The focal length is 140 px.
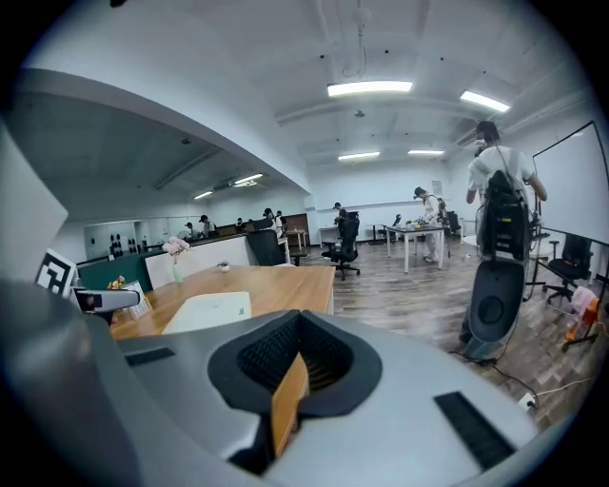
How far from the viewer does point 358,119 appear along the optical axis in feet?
8.886

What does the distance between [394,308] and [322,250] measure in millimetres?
3350

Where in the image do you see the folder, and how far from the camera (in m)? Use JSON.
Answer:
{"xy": [211, 310], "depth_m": 0.338}

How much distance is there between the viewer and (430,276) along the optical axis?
1.830m

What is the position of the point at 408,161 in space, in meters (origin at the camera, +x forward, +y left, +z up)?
(4.087, -3.777, 2.795)

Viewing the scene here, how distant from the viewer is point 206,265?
1.027 meters

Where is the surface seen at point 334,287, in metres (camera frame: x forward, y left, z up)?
(2.110, -0.480, -0.745)

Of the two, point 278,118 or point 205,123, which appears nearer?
point 205,123

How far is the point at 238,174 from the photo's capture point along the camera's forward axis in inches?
194.48

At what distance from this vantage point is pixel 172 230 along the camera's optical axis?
14.713ft

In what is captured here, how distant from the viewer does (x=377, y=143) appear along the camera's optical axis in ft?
11.768

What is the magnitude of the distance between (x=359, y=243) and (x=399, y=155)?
335.7 cm

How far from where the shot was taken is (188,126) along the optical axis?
0.929 m

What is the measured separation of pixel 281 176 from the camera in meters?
2.974

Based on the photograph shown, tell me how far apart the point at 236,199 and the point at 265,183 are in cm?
137.4

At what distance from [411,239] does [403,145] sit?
3.177 metres

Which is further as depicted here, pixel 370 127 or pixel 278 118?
pixel 370 127

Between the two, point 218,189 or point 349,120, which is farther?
point 218,189
